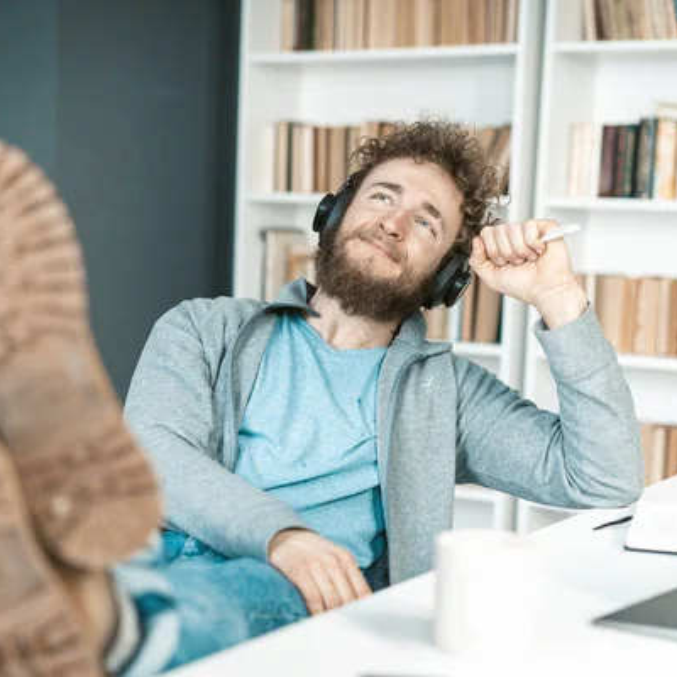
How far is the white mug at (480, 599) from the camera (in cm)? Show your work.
Edges: (488, 529), (488, 653)
Physical span ≈ 9.7 cm
Span in the image = 653 − 529 = 124 px
Focal length ≈ 1300 px
Depth = focal length × physical span / span in the image = 1300 × 9.7 / 124 = 101.7 cm
